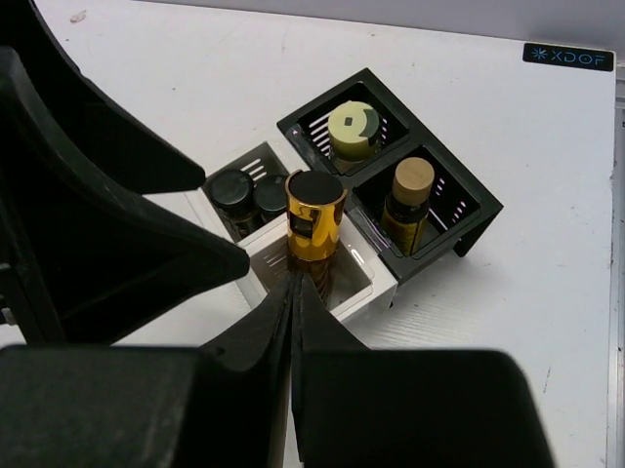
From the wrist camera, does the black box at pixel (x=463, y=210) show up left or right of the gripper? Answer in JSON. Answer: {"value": "right"}
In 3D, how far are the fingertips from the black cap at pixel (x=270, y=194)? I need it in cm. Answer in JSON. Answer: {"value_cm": 19.8}
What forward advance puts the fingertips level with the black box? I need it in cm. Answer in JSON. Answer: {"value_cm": 15.5}
